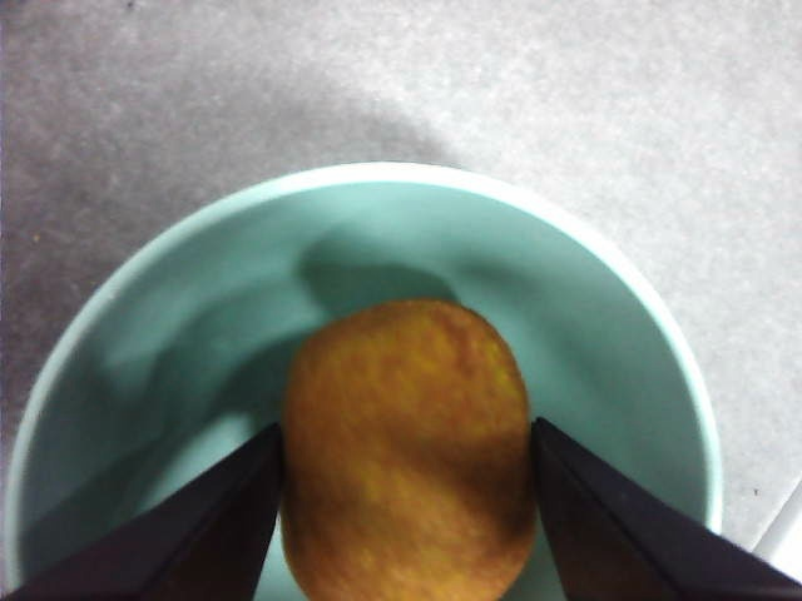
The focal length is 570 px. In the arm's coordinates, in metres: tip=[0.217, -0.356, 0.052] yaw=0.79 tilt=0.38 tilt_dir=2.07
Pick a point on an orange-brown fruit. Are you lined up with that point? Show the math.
Orange-brown fruit: pixel (407, 438)
Spot straight below the gripper: (414, 437)
Error right in the picture ≈ -0.004 m
Error up in the picture ≈ 0.005 m
Picture right, in the arm's axes = (cos(yaw), sin(yaw)) = (cos(0.79), sin(0.79)) = (0.704, 0.710)
Picture up, in the arm's axes = (-sin(yaw), cos(yaw)) = (-0.710, 0.704)
Move = error right * picture right + error up * picture up = -0.004 * (0.704, 0.710) + 0.005 * (-0.710, 0.704) = (-0.006, 0.001) m
Goal = tip + move = (0.217, -0.356) + (-0.006, 0.001) = (0.211, -0.355) m
Length of the move = sqrt((-0.006)^2 + 0.001^2) = 0.006 m
Lined up (within 0.02 m)? 0.006 < 0.02, so yes
